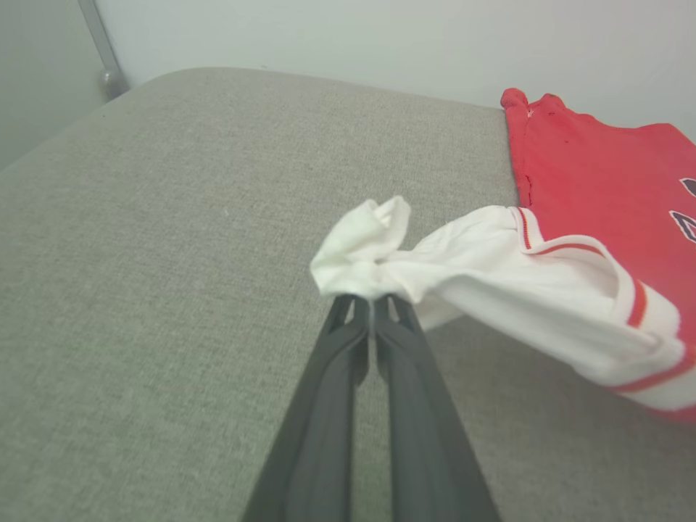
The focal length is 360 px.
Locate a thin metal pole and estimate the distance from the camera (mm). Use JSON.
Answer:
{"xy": [101, 41], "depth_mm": 617}

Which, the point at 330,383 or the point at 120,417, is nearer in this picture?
the point at 330,383

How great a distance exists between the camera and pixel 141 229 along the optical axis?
0.22 metres

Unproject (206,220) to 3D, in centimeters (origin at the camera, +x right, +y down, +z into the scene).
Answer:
(-8.6, -2.5, 22.6)

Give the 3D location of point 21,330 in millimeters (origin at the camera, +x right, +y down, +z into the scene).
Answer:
(-157, 33, 181)

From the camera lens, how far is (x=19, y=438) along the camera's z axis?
15.2 cm

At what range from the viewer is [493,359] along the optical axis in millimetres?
166

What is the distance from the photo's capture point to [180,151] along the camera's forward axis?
27.8 cm

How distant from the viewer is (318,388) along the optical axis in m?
0.07

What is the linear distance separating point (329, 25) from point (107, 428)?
1.826 ft

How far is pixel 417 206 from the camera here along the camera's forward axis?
0.23 m

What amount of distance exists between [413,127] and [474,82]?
0.903 ft

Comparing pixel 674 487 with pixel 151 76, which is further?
pixel 151 76

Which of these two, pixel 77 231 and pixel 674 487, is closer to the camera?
pixel 674 487

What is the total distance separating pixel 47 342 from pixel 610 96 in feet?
2.19

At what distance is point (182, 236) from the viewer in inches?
8.56

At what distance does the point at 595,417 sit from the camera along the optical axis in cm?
14.9

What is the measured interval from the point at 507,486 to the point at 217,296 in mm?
159
